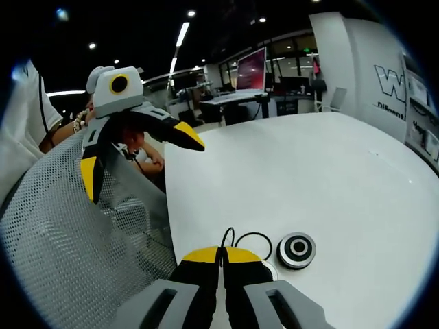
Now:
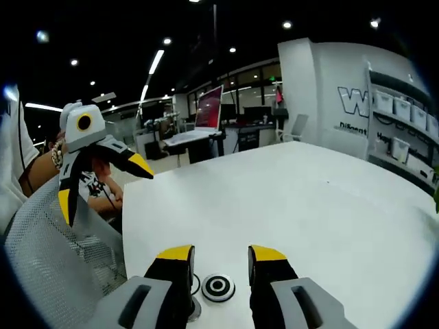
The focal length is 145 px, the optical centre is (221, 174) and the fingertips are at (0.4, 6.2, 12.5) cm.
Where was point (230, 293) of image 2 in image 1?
[310, 259]
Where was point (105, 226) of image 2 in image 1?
[147, 185]
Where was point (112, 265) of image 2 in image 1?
[147, 231]
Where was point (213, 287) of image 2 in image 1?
[294, 249]
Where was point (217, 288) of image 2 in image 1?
[298, 251]
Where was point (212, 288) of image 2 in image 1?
[293, 250]
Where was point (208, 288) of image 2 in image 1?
[287, 250]
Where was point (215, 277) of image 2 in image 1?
[296, 237]
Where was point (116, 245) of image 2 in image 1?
[158, 206]
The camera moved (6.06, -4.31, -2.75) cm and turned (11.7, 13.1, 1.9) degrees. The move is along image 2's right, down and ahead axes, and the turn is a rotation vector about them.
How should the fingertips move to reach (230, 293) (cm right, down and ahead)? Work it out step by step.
Same point in image 1: (310, 259)
Lens distortion: too large to triangulate
Estimated depth ≈ 13.7 cm
Right of the camera ≈ 1.2 cm
Down from the camera ≈ 15.0 cm
From the fingertips = (right, down, depth) - fingertips = (1.2, 15.0, 13.7) - (0.4, 6.2, 12.5) = (0.8, 8.8, 1.2) cm
If I closed now, would that point be between the fingertips? no
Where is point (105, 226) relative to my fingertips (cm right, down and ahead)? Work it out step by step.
Same point in image 1: (147, 185)
Lens distortion: too large to triangulate
Estimated depth ≈ 21.7 cm
Right of the camera ≈ -24.3 cm
Down from the camera ≈ 11.0 cm
From the fingertips = (right, down, depth) - fingertips = (-24.3, 11.0, 21.7) - (0.4, 6.2, 12.5) = (-24.7, 4.8, 9.2) cm
If I closed now, would that point be between the fingertips? no
